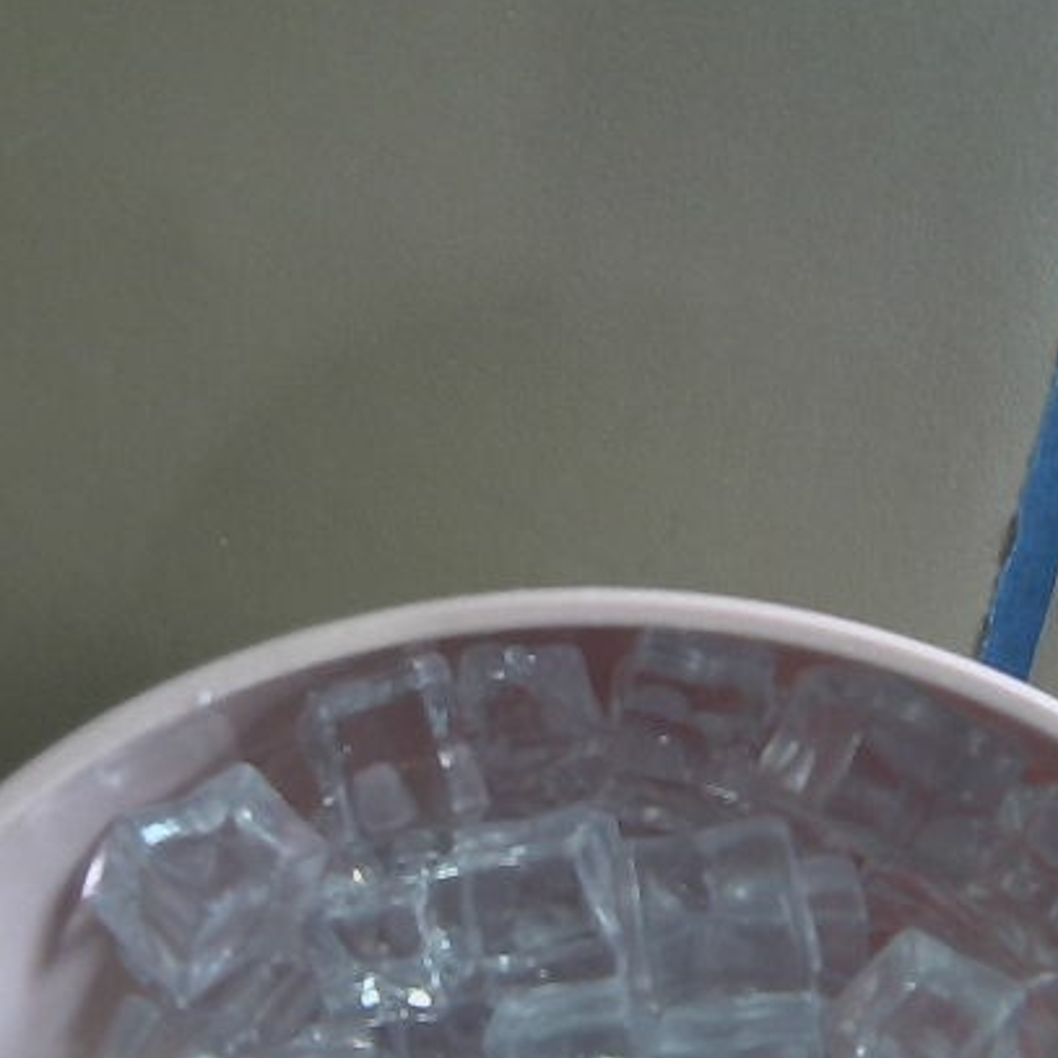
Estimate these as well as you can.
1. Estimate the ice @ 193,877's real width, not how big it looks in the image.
29 mm
